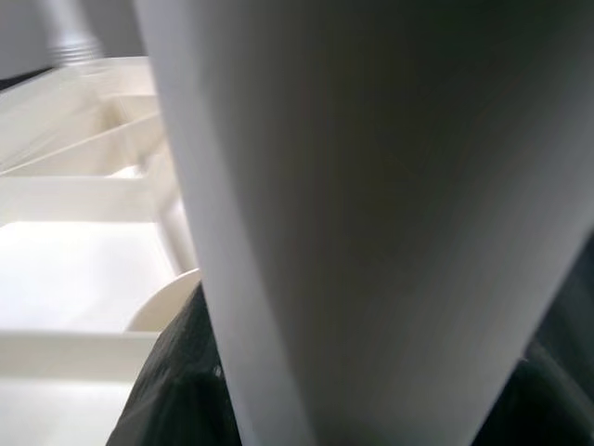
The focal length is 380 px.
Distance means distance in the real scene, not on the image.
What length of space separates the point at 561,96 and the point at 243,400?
0.217ft

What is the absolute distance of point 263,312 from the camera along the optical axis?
61 millimetres

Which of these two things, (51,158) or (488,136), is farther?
(51,158)

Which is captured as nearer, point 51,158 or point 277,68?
point 277,68

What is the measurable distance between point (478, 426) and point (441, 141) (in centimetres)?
5.1

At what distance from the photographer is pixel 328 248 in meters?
0.05

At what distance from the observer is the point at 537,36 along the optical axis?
0.04 metres

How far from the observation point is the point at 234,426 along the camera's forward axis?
63 mm

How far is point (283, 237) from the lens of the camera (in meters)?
0.06

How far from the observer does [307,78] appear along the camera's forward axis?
0.155 ft

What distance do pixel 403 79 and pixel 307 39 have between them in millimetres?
13

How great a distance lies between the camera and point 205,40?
0.05 metres

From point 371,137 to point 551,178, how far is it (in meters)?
0.03

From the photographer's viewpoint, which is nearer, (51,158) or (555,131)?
(555,131)

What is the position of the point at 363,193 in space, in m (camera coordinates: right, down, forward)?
(0.009, -0.003, 0.051)

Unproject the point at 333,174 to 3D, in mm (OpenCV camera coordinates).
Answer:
(5, -6, 50)

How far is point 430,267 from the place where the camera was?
0.06m

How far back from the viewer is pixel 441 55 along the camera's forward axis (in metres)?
0.04

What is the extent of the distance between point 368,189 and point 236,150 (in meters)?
0.02

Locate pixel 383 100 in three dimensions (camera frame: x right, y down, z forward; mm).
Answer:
(11, -15, 46)
